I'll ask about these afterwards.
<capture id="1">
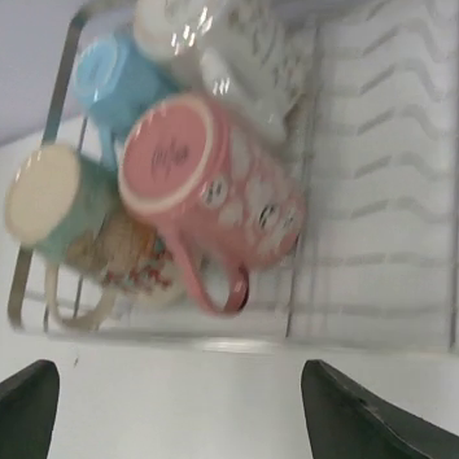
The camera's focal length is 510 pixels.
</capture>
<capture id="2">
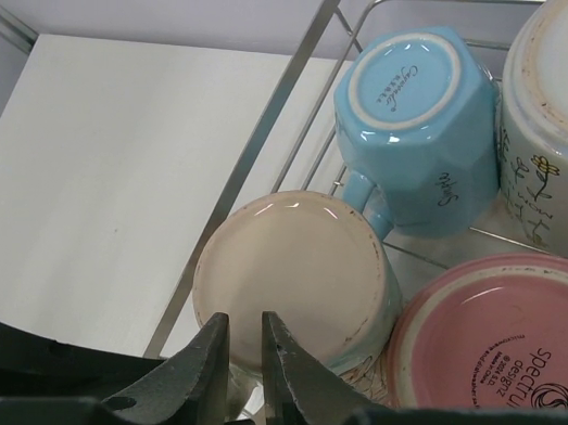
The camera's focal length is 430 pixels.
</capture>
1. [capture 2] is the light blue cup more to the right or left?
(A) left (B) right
(B) right
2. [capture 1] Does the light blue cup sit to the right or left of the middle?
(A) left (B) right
(A) left
